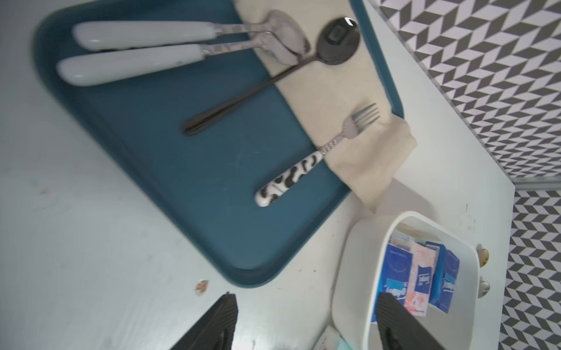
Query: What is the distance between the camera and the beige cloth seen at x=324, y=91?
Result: 8.7 inches
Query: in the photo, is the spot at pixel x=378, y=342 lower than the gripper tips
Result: yes
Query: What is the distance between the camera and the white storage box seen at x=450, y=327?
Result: 11.6 inches
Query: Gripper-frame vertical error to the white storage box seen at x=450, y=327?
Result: down 8.8 inches
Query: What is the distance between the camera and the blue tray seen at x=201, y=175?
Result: 6.6 inches
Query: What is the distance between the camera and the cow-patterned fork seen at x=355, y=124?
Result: 9.5 inches
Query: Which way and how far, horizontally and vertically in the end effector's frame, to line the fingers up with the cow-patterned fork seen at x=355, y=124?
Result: right 3.0 inches, then up 1.6 inches
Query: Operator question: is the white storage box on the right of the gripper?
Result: yes
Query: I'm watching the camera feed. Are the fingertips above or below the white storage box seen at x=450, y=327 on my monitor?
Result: above
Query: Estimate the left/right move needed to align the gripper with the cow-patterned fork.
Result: right 3.0 inches
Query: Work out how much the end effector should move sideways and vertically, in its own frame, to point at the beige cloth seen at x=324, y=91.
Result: right 1.4 inches, then up 3.0 inches
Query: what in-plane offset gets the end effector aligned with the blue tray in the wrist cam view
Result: left 3.1 inches, then up 0.7 inches
